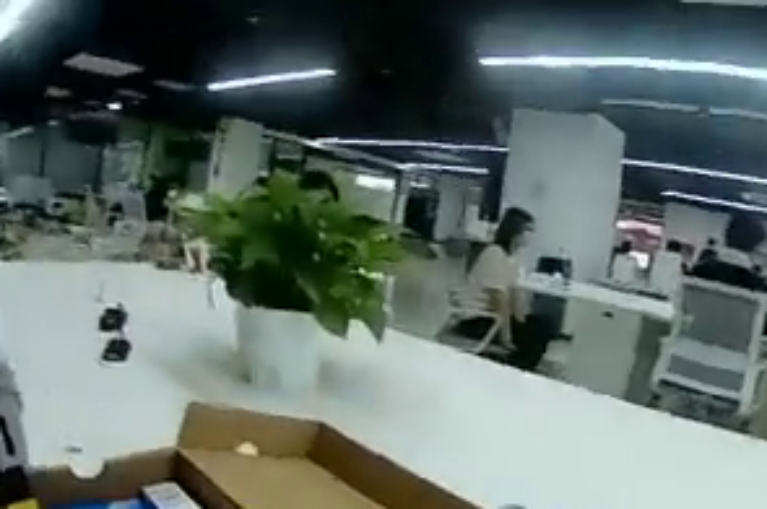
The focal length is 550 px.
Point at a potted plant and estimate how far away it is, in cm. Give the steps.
Pixel: (300, 258)
Opposite edges: (235, 300), (400, 243)
Apparent span = sqrt((400 - 235)**2 + (300 - 243)**2) = 175 px
Real span ~ 27.0 cm
Depth = focal length * real span / apparent span = 550 * 27.0 / 175 = 84.9 cm
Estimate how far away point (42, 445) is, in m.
0.509
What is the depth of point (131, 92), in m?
5.068
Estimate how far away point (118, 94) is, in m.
5.046
